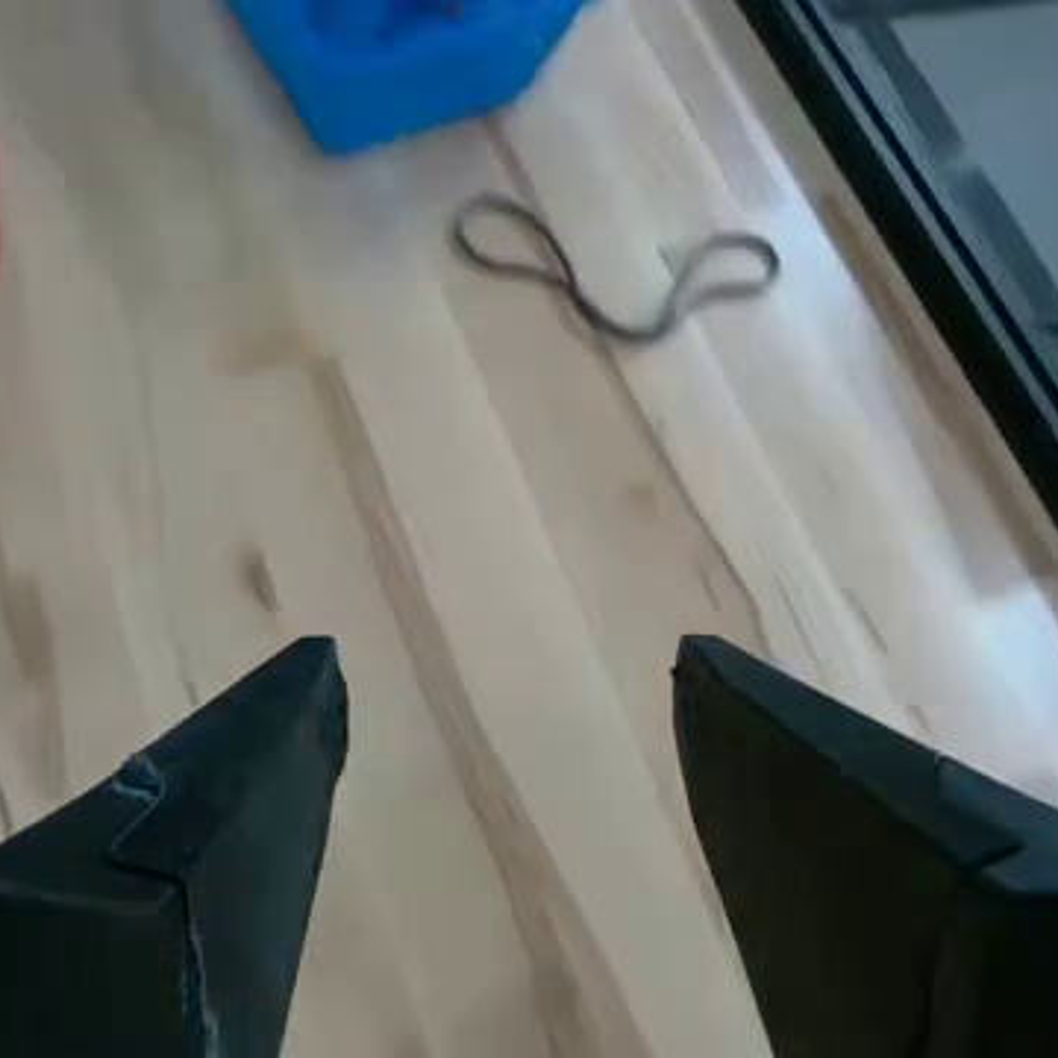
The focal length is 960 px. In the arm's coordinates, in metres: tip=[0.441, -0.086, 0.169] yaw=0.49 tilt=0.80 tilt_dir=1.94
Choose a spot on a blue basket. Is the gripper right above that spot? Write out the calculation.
Blue basket: pixel (392, 69)
Going straight down, the gripper lands at: (394, 847)
Offset right in the picture ≈ -0.011 m
Offset up in the picture ≈ 0.234 m
Picture right, in the arm's axes = (cos(yaw), sin(yaw)) = (cos(0.49), sin(0.49)) = (0.882, 0.471)
Picture up, in the arm's axes = (-sin(yaw), cos(yaw)) = (-0.471, 0.882)
Move = offset right · picture right + offset up · picture up = -0.011 · (0.882, 0.471) + 0.234 · (-0.471, 0.882) = (-0.120, 0.201) m
Target = tip + move = (0.441, -0.086) + (-0.120, 0.201) = (0.321, 0.115) m
Distance to move = √((-0.120)² + 0.201²) = 0.234 m
Lined up (within 0.02 m)? 0.234 ≥ 0.02, so no
